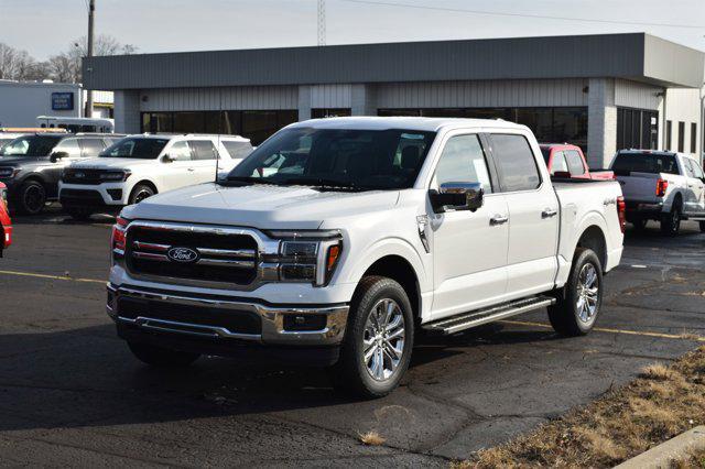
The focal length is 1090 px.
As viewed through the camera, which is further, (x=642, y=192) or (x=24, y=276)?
(x=642, y=192)

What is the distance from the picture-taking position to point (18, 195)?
78.9 feet

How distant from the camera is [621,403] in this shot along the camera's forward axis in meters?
7.43

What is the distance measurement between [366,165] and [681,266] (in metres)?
9.88

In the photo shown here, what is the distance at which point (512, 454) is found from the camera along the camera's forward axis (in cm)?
617

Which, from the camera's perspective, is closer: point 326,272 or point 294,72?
point 326,272

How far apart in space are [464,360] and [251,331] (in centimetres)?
261

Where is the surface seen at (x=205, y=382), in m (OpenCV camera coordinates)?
(-1.07, 1.08, 7.95)

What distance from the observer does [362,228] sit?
727 centimetres

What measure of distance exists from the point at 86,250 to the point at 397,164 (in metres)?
9.99

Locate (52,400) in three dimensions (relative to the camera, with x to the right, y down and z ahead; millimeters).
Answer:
(-2009, 1109, 7309)

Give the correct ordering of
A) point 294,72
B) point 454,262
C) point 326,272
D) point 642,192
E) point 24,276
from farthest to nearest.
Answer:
point 294,72, point 642,192, point 24,276, point 454,262, point 326,272

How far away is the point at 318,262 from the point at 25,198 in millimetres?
18697

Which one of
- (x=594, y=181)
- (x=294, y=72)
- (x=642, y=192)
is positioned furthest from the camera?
(x=294, y=72)

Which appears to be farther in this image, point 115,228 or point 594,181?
point 594,181

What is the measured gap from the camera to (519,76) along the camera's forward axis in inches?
1406

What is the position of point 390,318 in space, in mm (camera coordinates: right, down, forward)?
(265, 587, 7605)

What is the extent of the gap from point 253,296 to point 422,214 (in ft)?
5.18

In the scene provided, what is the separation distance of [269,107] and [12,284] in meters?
28.6

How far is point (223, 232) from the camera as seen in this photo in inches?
279

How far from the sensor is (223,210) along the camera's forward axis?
23.5ft

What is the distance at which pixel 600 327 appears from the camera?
423 inches

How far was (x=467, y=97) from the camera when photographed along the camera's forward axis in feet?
124
